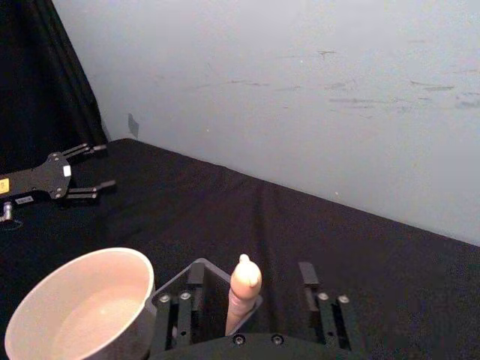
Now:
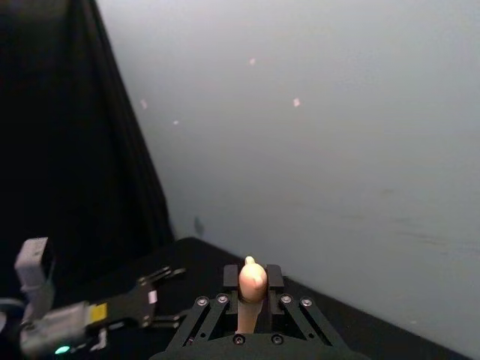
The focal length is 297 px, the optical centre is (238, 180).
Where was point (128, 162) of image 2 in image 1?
[43, 49]
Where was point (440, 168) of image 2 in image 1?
[379, 15]
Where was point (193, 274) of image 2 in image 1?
[126, 169]
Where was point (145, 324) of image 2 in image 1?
[58, 195]
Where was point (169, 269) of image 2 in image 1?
[87, 146]
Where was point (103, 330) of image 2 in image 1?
[8, 203]
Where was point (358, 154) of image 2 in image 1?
[297, 9]
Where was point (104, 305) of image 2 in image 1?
[7, 180]
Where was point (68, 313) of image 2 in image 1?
out of view
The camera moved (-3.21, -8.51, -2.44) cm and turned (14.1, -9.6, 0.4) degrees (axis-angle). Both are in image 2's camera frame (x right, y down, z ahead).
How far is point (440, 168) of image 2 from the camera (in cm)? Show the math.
Same point in image 1: (379, 15)
Lens distortion: small
Corrected for the turn = (379, 15) rotated by (-14.1, 9.6, -0.4) degrees = (426, 89)
Parallax in y = 89 - 168 = -79 px
Pixels from centre = 89 - 180 = -91 px
Depth = (focal length * move down - pixels from centre * move ahead) / parallax = (297 * (-8.51) - (-91) * (-2.44)) / (-79) = (-2527.47 - 222.04) / (-79) = -2749.51 / (-79) = 34.8 cm
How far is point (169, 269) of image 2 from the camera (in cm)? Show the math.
Same point in image 1: (87, 146)
Lens distortion: small
Corrected for the turn = (87, 146) rotated by (-14.1, 9.6, -0.4) degrees = (145, 220)
Parallax in y = 220 - 269 = -49 px
Pixels from centre = 220 - 180 = 40 px
Depth = (focal length * move down - pixels from centre * move ahead) / parallax = (297 * (-8.51) - 40 * (-2.44)) / (-49) = (-2527.47 - (-97.6)) / (-49) = -2429.87 / (-49) = 49.6 cm
